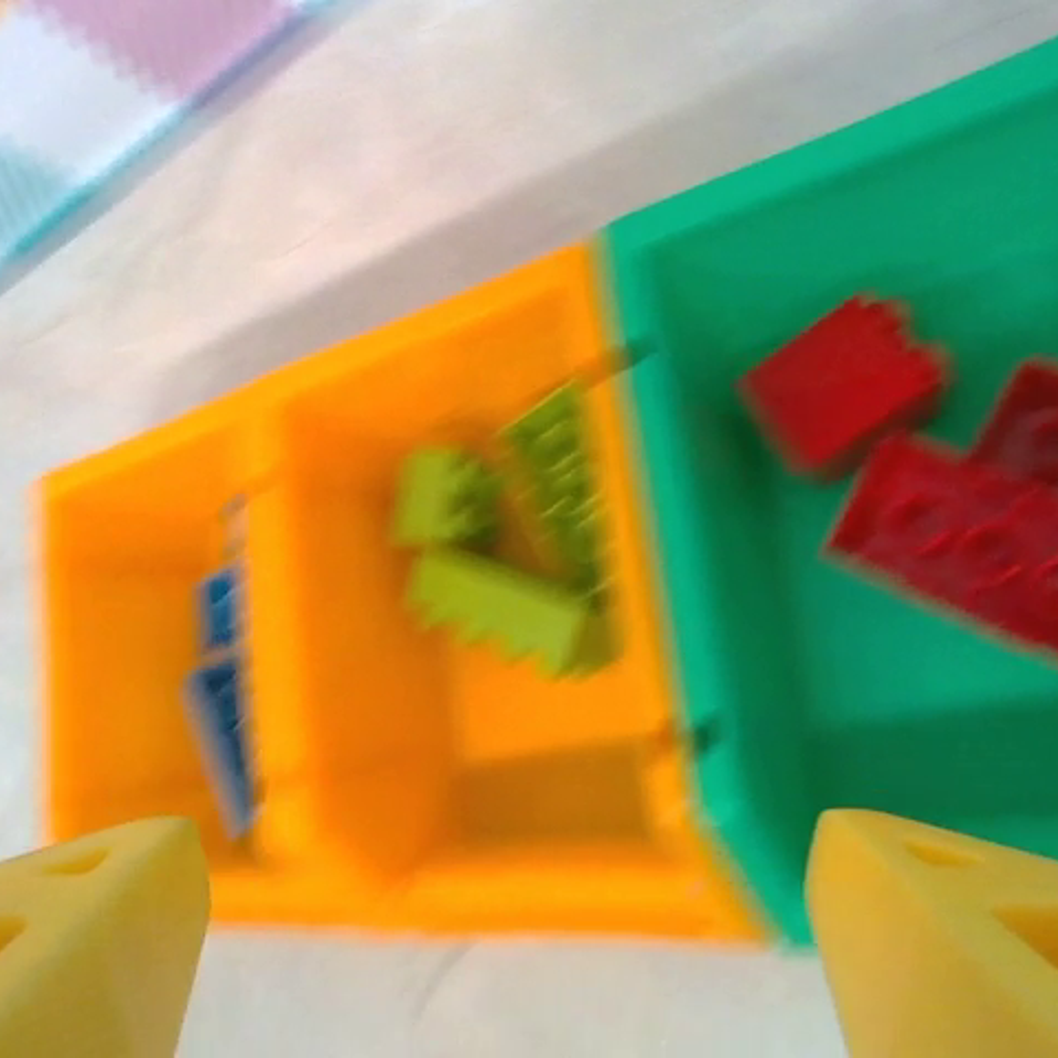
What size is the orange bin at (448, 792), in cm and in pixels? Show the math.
Actual span: about 17.7 cm
Opposite edges: (279, 372), (418, 928)
Apparent span = sqrt((418 - 279)^2 + (928 - 372)^2) = 573 px
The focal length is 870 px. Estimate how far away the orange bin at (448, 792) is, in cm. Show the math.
Depth = focal length * actual span / apparent span = 870 * 17.7 / 573 = 26.9 cm
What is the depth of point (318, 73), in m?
0.390
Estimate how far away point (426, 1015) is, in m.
0.307
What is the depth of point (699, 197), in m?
0.200
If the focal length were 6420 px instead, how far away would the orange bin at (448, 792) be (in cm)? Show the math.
Depth = focal length * actual span / apparent span = 6420 * 17.7 / 573 = 198.3 cm
